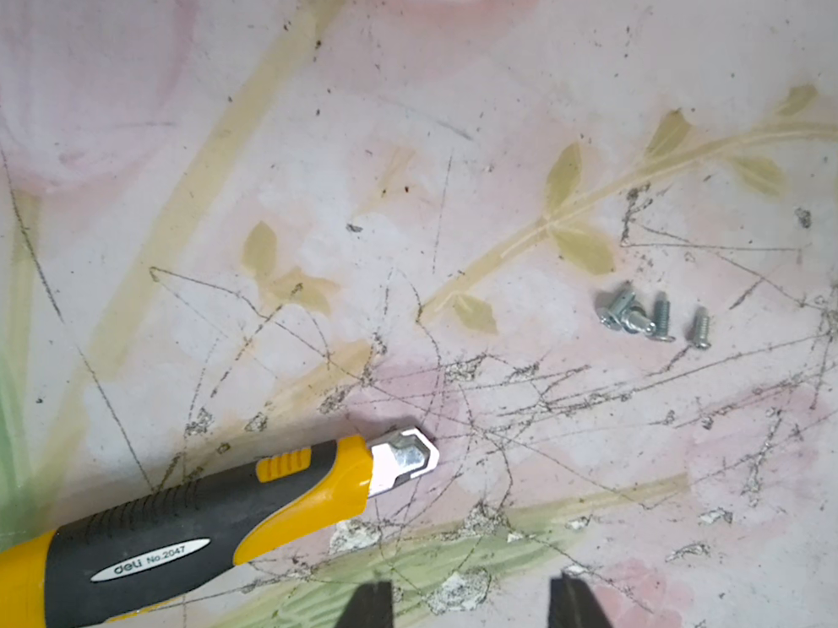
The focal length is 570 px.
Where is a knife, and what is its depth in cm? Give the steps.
Pixel: (198, 537)
Edges: (186, 483), (219, 575)
Apparent span = √((219 − 186)² + (575 − 483)²) = 98 px
Physical span ≈ 3.3 cm
Distance = focal length × physical span ÷ apparent span = 570 × 3.3 ÷ 98 = 19.2 cm
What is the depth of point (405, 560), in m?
0.23
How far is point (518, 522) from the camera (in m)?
0.24
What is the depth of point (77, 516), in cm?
20.7
